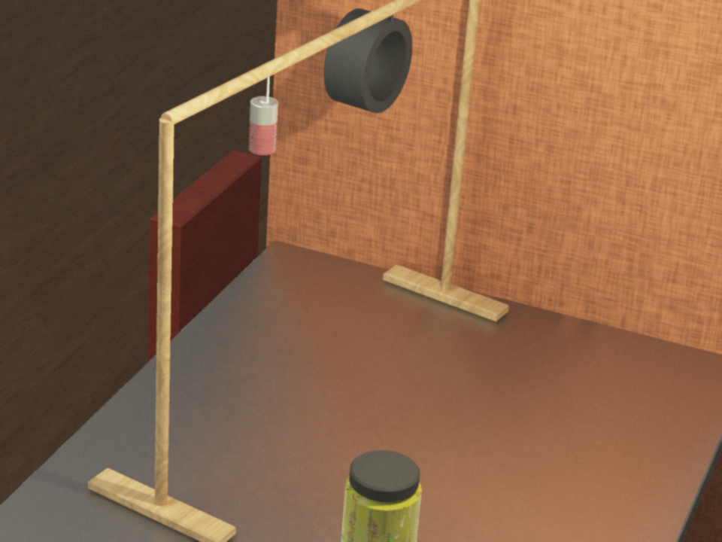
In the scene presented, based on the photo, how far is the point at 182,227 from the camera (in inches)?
124.02

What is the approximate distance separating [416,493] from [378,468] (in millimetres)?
40

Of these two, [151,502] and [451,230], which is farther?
[451,230]

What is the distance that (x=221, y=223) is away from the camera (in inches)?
130.38

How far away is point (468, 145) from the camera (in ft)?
6.896

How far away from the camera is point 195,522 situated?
171.9 cm

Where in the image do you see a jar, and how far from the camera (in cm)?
(381, 498), 155.0 cm

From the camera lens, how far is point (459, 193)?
2097 mm

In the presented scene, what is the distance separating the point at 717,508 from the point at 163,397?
82.0cm

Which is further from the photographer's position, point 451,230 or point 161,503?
point 451,230

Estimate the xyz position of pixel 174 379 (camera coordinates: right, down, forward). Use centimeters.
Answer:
(-20.6, 11.9, 196.5)

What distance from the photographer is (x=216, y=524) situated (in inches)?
67.68

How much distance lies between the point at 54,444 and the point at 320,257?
4.372 ft

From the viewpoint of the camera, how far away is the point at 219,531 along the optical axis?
170.9cm

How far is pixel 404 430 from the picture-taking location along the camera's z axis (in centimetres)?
190.4

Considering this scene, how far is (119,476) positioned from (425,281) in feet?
1.783

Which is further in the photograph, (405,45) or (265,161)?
(265,161)

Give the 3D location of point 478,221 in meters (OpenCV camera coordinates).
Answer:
(0.142, -0.059, 2.141)
